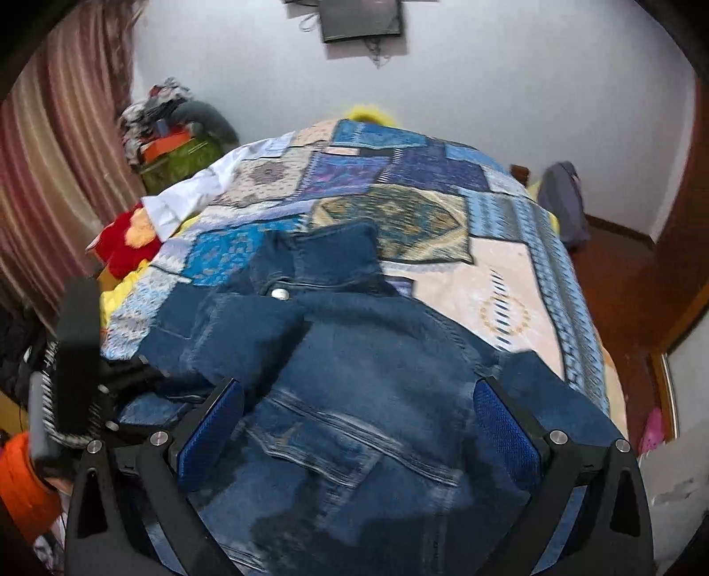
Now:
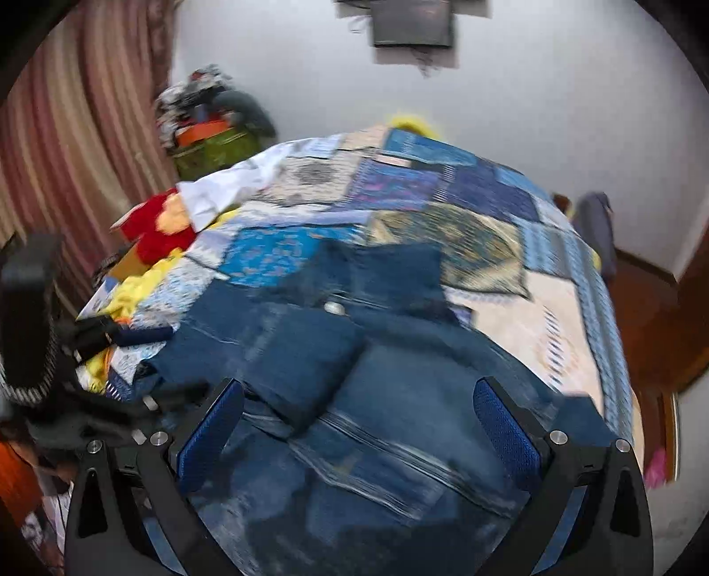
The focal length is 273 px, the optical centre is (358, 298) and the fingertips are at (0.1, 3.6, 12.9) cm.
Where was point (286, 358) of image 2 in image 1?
[229, 342]
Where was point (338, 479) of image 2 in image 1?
[278, 449]
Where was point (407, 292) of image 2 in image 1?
[345, 270]
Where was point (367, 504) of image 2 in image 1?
[302, 472]
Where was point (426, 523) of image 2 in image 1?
[362, 490]
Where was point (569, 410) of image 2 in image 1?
[515, 369]
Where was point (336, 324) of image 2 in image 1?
[278, 308]
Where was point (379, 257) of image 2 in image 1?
[317, 241]
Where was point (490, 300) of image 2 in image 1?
[431, 269]
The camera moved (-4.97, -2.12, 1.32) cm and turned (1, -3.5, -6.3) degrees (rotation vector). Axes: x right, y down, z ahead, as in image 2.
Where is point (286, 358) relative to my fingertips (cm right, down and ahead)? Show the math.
Match in image 1: (229, 342)
Lens distortion: too large to triangulate
Depth by eye ≈ 24.2 cm
Right of the camera ≈ -6.6 cm
Down from the camera ≈ 5.5 cm
From the fingertips = (right, down, depth) − fingertips = (-6.6, 5.5, 24.2) − (0.1, 3.6, 12.9) = (-6.7, 1.9, 11.3) cm
Between the fingers? no
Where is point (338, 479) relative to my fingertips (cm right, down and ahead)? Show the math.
Match in image 1: (278, 449)
Lens distortion: too large to triangulate
Depth by eye ≈ 17.4 cm
Right of the camera ≈ -1.5 cm
Down from the camera ≈ 13.8 cm
From the fingertips = (right, down, depth) − fingertips = (-1.5, 13.8, 17.4) − (0.1, 3.6, 12.9) = (-1.6, 10.2, 4.5) cm
Between the fingers? no
